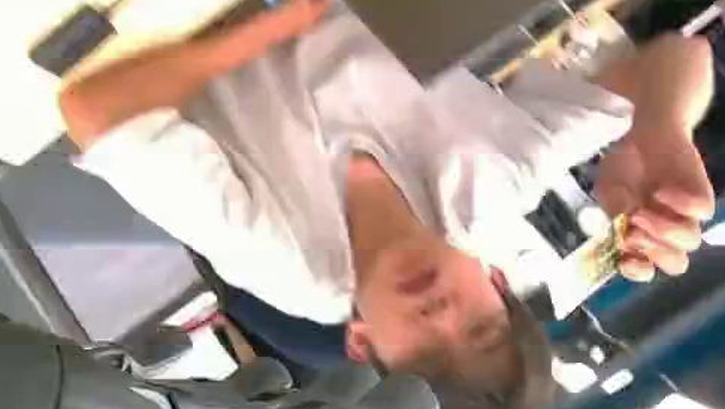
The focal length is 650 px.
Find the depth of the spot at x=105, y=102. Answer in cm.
60.9

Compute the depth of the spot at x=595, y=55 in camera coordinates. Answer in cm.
287.7

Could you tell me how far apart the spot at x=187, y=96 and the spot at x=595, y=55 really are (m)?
2.529

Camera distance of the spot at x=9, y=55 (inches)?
20.0

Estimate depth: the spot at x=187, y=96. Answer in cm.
68.1

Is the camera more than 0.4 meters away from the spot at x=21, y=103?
Yes

